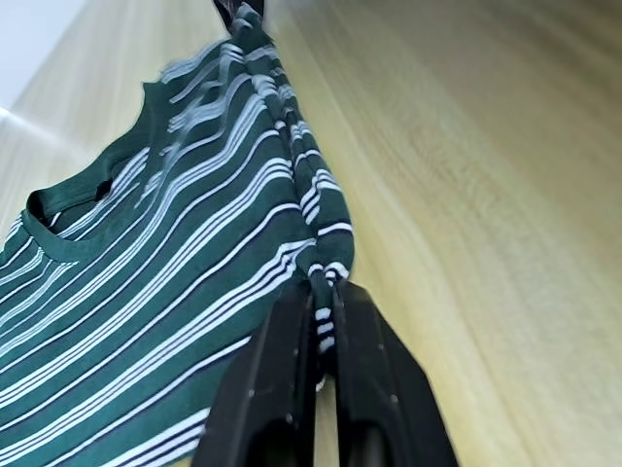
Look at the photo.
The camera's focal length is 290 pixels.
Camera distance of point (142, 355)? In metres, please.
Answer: 0.126 metres, roughly.
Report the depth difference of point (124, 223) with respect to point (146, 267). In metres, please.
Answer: Estimated 0.036 metres.
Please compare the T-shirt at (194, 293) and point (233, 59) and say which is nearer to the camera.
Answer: The T-shirt at (194, 293) is in front.
